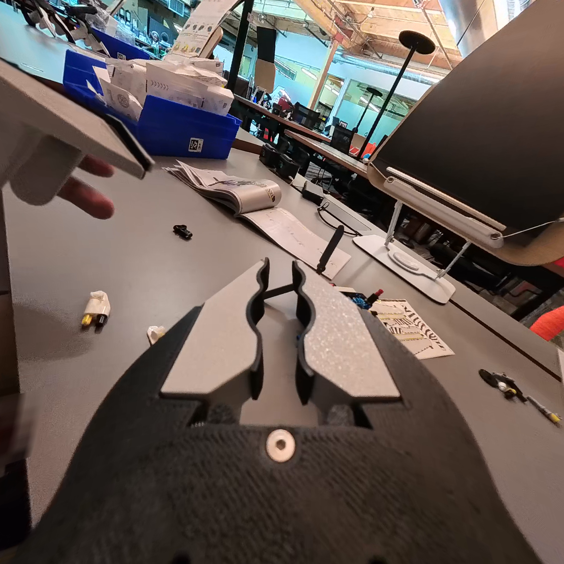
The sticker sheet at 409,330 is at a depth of 13.1 inches.
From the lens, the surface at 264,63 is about 92.7 inches away.
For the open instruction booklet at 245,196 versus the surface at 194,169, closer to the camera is the open instruction booklet at 245,196.
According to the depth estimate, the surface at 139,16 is 175.7 inches from the camera.
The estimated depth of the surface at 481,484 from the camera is 1.9 inches.
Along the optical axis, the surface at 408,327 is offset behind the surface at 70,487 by 11.4 inches.
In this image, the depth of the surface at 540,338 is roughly 19.7 inches.
